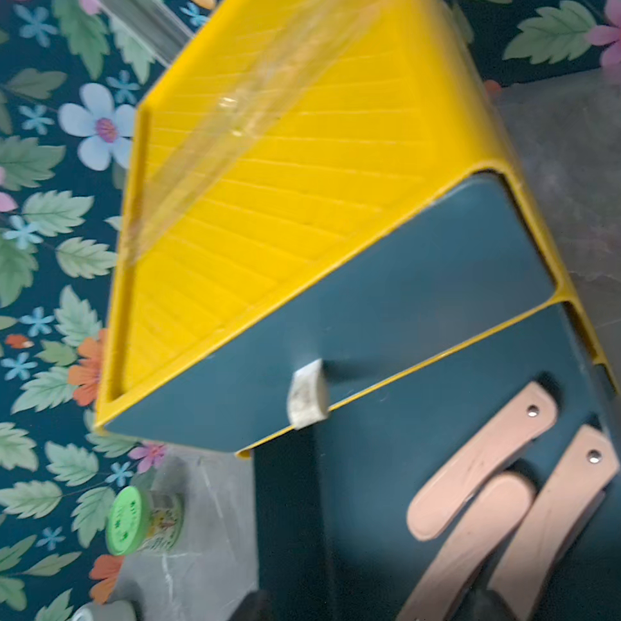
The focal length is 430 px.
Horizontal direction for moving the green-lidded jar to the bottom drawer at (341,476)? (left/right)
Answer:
right
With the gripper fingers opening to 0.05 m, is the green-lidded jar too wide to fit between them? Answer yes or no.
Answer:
yes
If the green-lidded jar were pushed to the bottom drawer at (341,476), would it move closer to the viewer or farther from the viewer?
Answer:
closer
